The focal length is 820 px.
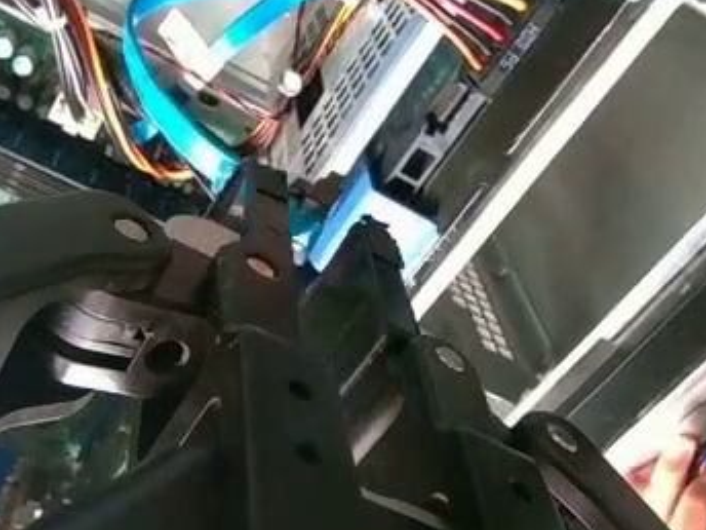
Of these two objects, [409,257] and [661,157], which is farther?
[661,157]

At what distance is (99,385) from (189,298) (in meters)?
0.02

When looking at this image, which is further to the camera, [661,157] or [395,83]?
[661,157]

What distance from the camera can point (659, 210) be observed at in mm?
254

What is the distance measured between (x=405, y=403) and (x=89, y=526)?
55 mm

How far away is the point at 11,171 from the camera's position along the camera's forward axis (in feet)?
1.03

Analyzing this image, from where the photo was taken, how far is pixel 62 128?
32.5 centimetres

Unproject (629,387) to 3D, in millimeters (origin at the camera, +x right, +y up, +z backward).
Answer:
(72, -32, -222)

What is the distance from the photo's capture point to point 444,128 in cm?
19.9

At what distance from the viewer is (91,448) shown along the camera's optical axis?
0.42 meters

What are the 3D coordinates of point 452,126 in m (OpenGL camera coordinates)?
(0.023, 0.033, -0.199)

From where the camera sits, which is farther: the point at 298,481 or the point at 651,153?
the point at 651,153

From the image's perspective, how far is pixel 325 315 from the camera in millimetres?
141

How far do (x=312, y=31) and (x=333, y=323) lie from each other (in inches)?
6.09

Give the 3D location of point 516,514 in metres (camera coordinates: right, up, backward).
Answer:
(0.017, -0.027, -0.090)

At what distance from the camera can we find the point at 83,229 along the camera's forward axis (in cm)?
10.2

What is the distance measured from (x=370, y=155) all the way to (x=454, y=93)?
2.7cm

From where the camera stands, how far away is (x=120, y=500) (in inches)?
2.85

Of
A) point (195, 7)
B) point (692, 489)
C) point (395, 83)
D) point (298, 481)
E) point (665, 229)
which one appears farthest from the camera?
point (692, 489)

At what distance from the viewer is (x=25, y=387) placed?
9.6 cm

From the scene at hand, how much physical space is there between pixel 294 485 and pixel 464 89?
13.6cm

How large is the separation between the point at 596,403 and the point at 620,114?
0.11m

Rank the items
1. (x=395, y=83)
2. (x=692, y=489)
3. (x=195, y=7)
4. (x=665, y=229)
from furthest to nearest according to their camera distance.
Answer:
1. (x=692, y=489)
2. (x=195, y=7)
3. (x=665, y=229)
4. (x=395, y=83)
